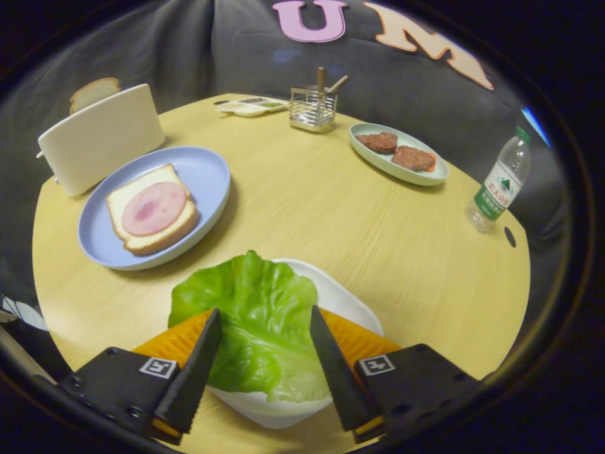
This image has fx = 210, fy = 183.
line length the lettuce leaf located at 255,321 to the point at 115,132 - 377 mm
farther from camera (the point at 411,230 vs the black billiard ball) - not in this picture
dist the blue plate located at 205,173 to the point at 96,281 - 218 mm
far object the point at 190,269 vs the point at 135,143 - the point at 135,143
